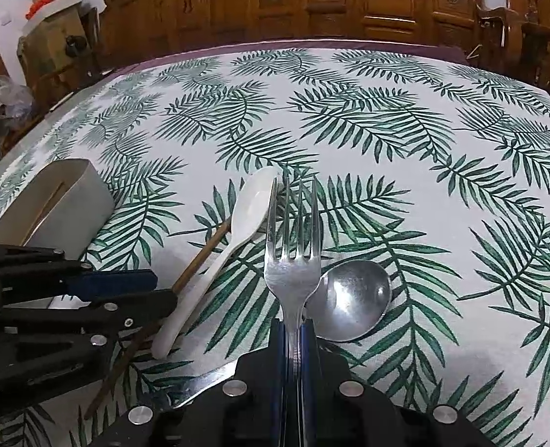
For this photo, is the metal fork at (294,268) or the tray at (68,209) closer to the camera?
The metal fork.

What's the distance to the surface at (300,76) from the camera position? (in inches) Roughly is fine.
17 inches.

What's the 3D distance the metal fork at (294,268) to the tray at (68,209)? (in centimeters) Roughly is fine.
21 centimeters.

